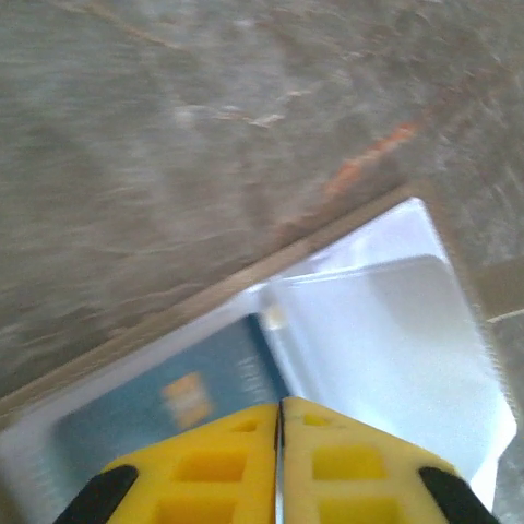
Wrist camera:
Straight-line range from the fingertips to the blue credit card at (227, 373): 2.6cm.
